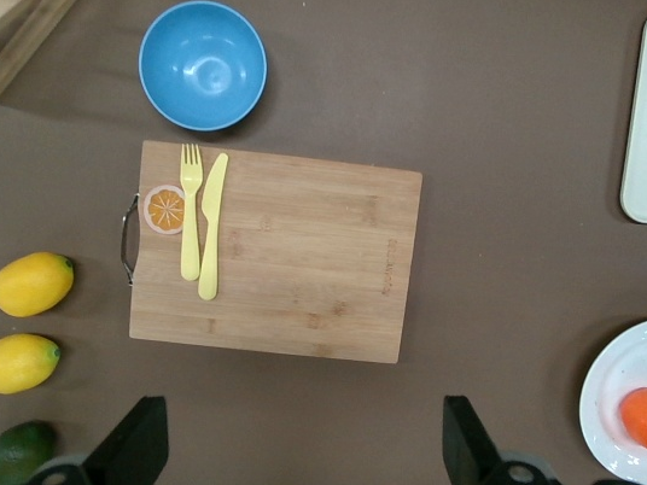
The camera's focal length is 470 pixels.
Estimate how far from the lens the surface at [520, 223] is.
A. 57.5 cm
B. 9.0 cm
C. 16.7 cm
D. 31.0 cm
A.
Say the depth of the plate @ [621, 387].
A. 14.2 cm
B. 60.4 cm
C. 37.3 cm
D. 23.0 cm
B.
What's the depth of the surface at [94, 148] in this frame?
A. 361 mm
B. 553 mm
B.
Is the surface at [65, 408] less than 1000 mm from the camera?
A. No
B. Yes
B.
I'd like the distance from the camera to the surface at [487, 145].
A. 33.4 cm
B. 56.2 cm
B.
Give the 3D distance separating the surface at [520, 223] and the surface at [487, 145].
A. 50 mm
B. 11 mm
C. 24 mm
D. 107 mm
D.
